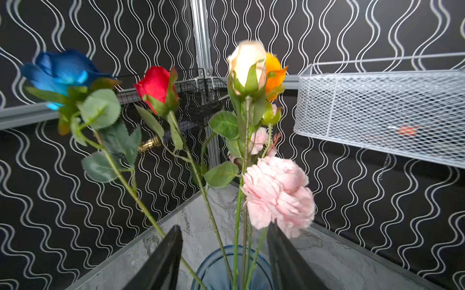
The lateral shift required before the jaws line up with the pale pink flower at [280, 198] is 0.05m to the right.
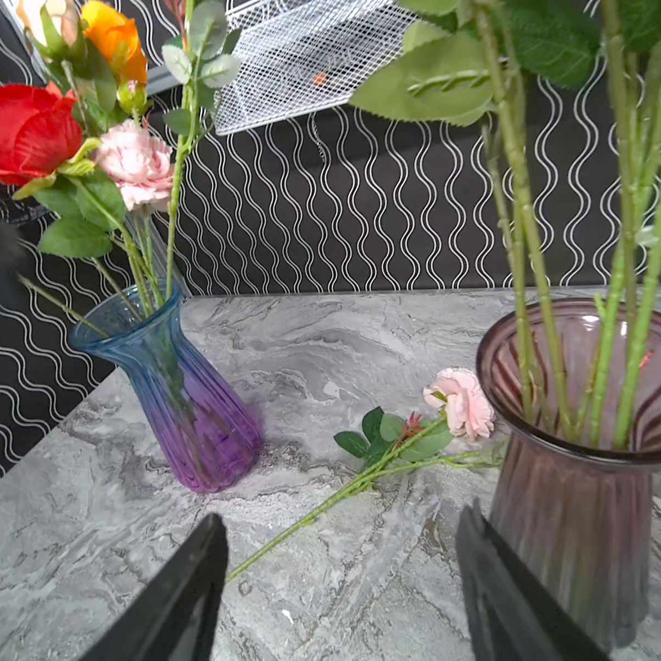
The lateral shift required before the jaws line up with the purple-brown ribbed vase at [571, 501] is 0.11m to the right.
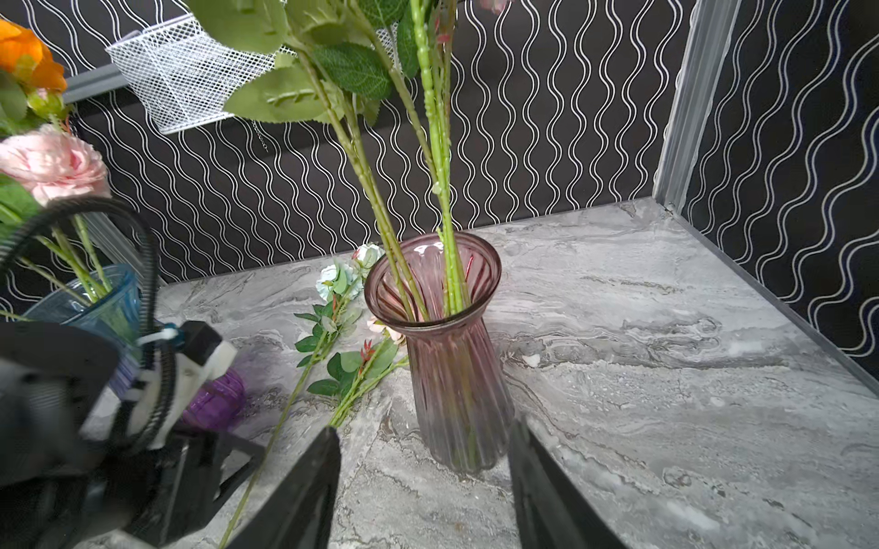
The lateral shift required before the jaws line up with the blue vase at [108, 319] is 0.30m to the left.
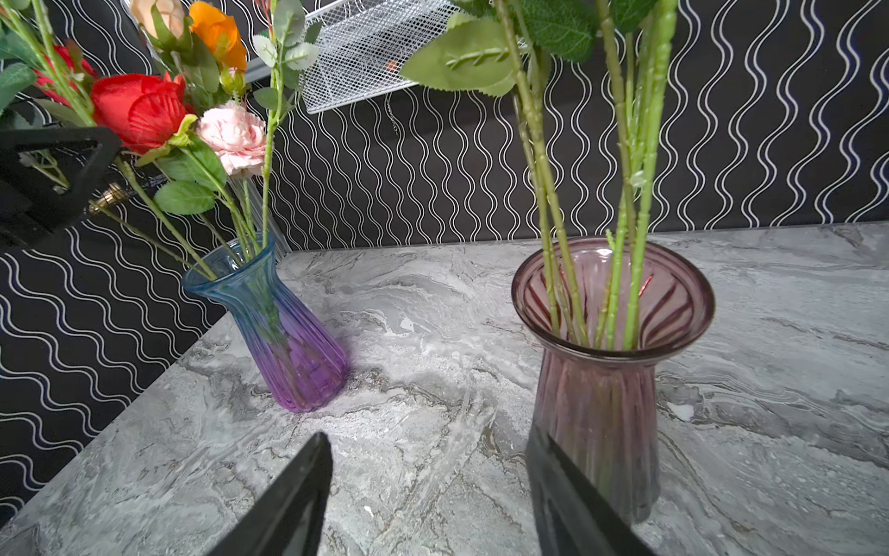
The lateral shift required before the jaws line up with the pale pink flower at [229, 128] is 0.19m to the left.
